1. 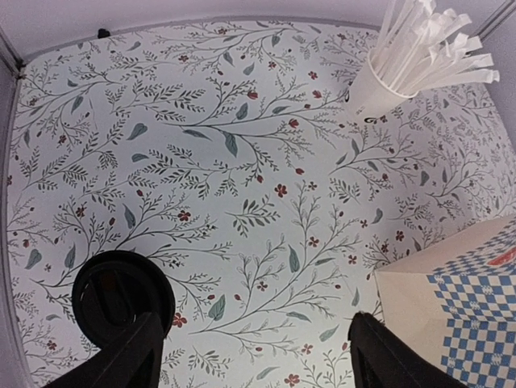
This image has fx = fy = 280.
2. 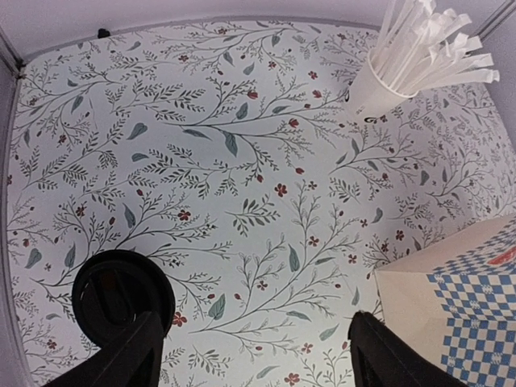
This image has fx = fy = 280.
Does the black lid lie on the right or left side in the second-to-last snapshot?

Left.

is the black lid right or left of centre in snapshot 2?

Left.

